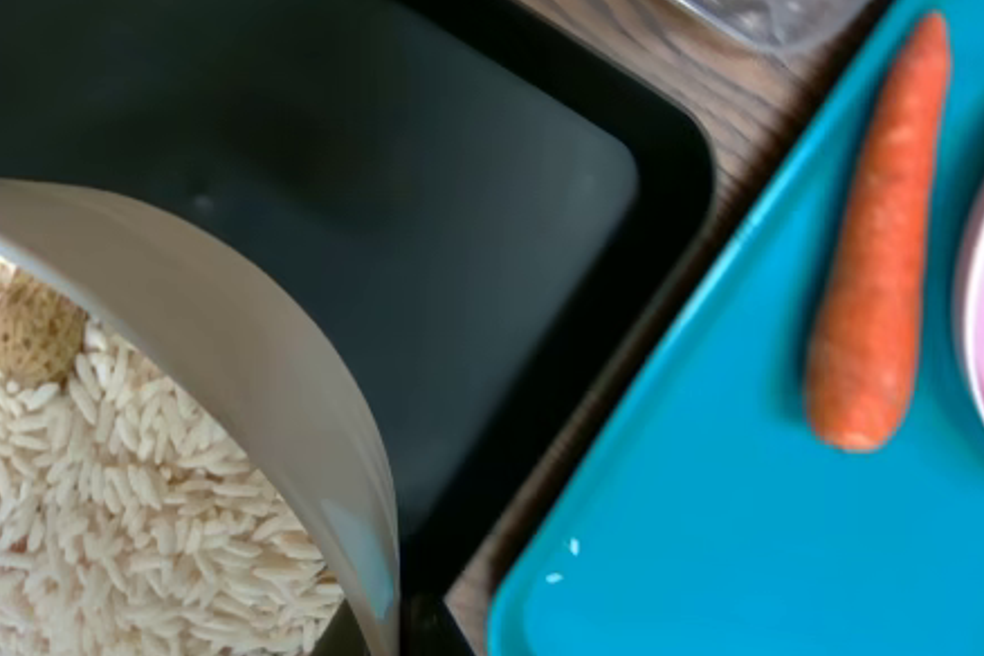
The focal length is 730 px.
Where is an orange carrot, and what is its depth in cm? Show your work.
Position in the image: (870, 315)
Edges: (850, 450), (900, 53)
Apparent size = √((900 - 850)² + (450 - 53)²) = 400 px
Real size ≈ 12.0 cm
Depth = focal length · real size / apparent size = 730 · 12.0 / 400 = 21.9 cm
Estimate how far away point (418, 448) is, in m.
0.264
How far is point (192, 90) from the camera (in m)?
0.232
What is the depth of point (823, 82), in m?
0.226
